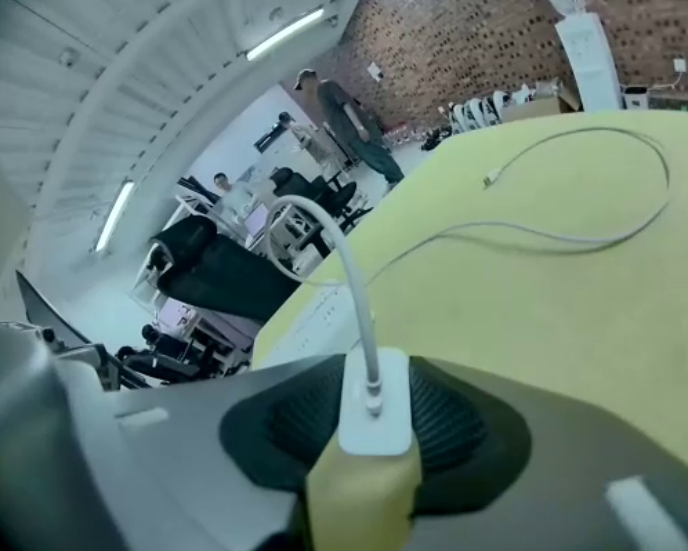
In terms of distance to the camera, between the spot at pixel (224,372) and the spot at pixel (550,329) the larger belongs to the spot at pixel (224,372).
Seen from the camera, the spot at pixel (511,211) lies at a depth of 0.15 meters.
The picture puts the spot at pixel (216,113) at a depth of 2.48 meters.
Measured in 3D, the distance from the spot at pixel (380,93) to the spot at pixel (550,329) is 4.38 meters.
